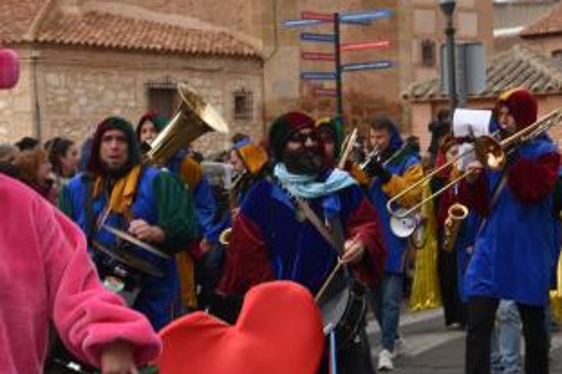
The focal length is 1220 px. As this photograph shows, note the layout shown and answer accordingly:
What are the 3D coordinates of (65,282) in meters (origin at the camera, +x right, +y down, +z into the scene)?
(-0.55, 0.24, 3.11)

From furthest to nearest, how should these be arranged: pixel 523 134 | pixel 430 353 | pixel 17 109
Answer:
1. pixel 17 109
2. pixel 430 353
3. pixel 523 134

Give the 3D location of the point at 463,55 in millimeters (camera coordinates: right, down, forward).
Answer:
(2169, -1568, 14480)

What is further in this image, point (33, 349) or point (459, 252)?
point (459, 252)

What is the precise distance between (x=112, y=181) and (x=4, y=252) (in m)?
3.44

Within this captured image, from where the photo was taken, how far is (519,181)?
712 centimetres

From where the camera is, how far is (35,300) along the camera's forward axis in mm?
3102

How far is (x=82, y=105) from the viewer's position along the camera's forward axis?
999 inches

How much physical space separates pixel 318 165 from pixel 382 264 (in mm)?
564

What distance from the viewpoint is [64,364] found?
160 inches

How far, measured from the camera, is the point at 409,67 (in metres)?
32.7

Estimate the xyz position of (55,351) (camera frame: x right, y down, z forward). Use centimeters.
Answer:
(-74, 54, 400)

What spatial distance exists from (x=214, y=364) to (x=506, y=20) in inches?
2491

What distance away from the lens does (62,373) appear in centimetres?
408

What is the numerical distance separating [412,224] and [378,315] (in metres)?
0.78

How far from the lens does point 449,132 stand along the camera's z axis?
37.7 ft

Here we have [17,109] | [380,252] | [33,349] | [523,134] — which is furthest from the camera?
[17,109]

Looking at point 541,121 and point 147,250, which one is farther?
point 541,121

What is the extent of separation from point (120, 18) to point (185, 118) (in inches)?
815

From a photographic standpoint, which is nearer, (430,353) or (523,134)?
(523,134)

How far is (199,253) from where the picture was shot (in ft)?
28.7

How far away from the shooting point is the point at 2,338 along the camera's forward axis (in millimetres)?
3021

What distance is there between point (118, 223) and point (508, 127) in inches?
98.3
